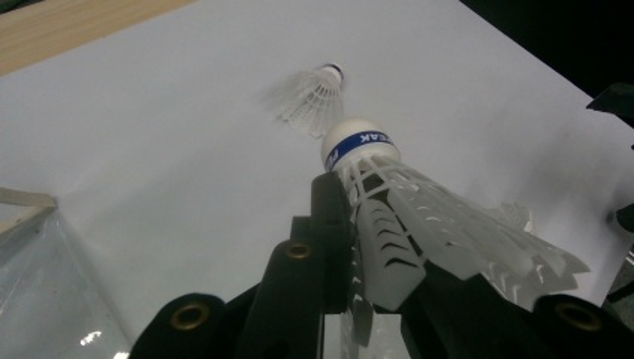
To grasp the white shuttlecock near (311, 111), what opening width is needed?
~6.1cm
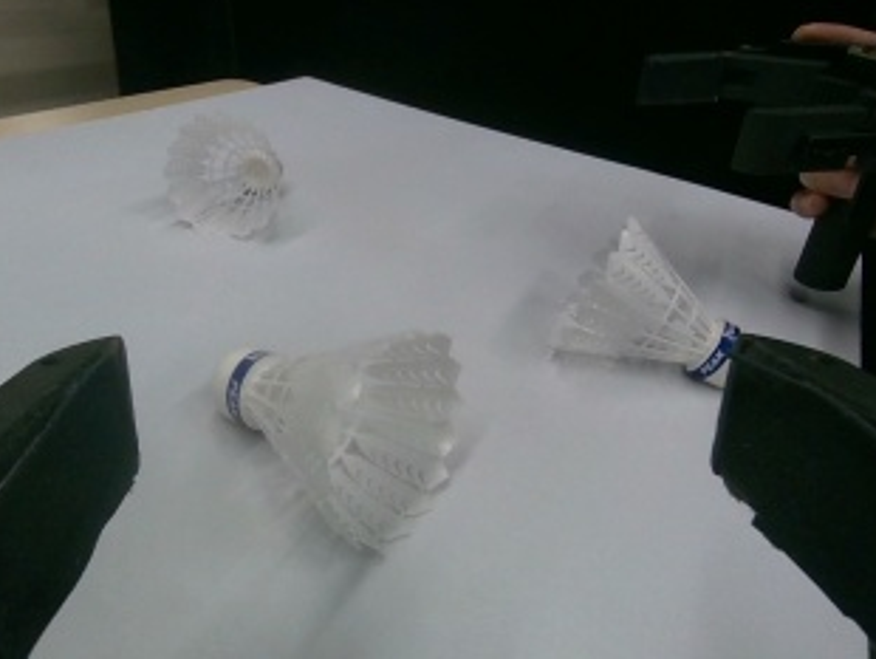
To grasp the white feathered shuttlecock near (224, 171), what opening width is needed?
~6.6cm
